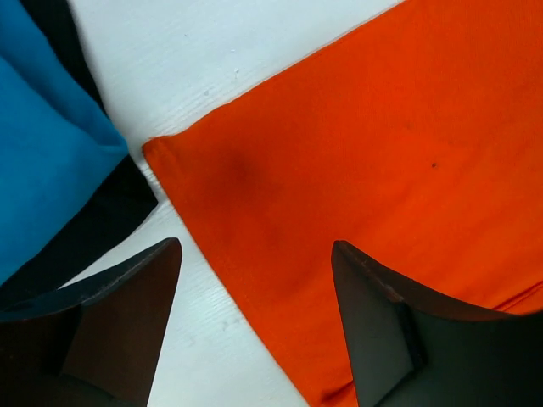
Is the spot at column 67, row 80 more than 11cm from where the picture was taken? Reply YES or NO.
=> YES
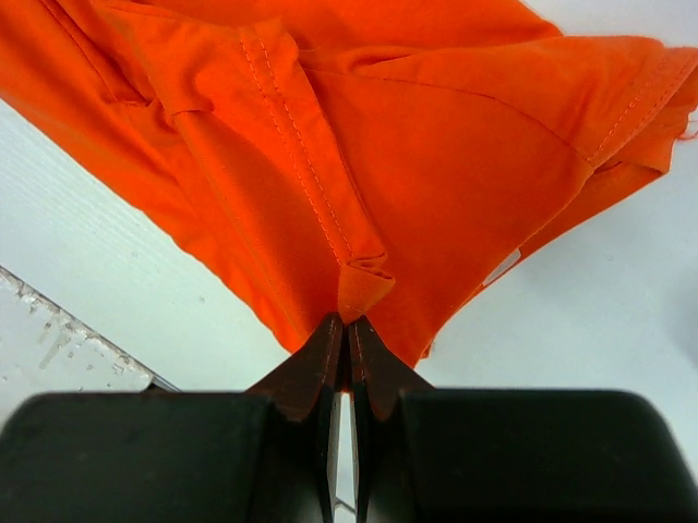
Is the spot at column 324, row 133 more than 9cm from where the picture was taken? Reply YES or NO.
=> YES
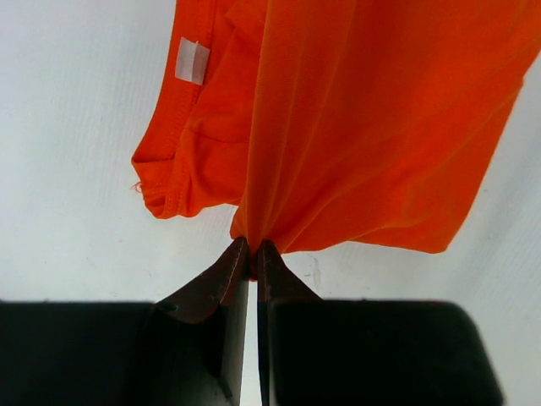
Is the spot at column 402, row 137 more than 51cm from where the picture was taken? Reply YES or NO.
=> NO
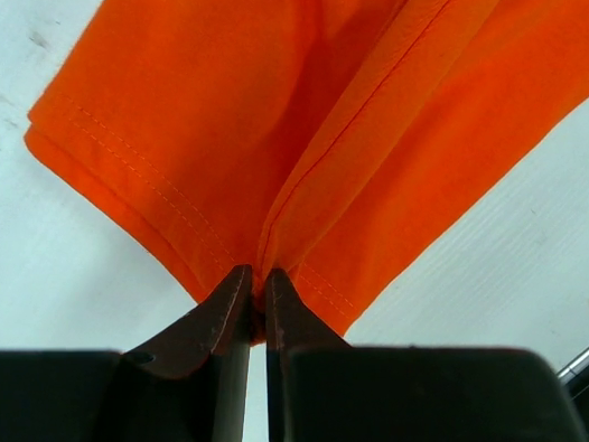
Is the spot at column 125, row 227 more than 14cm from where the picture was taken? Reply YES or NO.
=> YES
